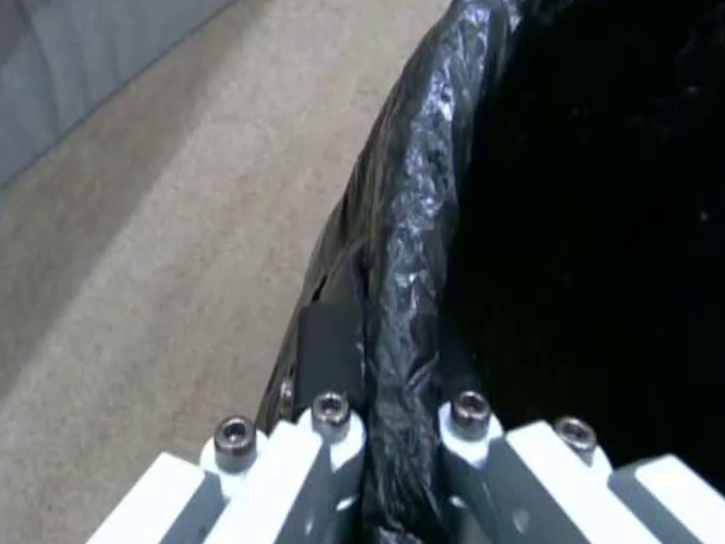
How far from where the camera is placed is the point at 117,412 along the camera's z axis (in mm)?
394

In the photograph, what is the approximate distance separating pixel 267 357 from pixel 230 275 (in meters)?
0.08

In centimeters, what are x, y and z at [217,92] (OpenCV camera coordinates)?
(-17.5, -16.1, 56.6)

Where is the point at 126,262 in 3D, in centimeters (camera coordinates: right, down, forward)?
(-23.2, -0.7, 45.5)

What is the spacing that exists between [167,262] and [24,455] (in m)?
0.17

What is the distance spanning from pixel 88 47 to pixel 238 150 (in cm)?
16.8

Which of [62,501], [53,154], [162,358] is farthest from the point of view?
[53,154]

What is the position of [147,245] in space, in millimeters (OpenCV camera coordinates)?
(-216, -20, 466)

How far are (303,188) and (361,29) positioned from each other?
23.0 cm

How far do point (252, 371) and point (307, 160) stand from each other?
0.20m

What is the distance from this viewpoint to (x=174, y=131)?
0.53 metres

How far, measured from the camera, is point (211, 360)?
428mm

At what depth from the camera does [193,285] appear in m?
0.46

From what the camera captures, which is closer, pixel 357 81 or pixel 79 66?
pixel 79 66

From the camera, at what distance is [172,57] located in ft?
1.89

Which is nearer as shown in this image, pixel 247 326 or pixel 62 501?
pixel 62 501

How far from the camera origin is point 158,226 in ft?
1.56

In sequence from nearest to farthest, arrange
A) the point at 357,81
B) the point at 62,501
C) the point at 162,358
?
the point at 62,501 → the point at 162,358 → the point at 357,81

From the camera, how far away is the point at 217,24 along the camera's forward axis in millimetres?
613

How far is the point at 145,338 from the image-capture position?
16.77 inches

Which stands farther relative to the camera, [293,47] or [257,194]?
[293,47]

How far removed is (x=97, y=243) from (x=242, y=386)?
0.19m

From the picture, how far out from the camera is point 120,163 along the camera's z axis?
0.50m
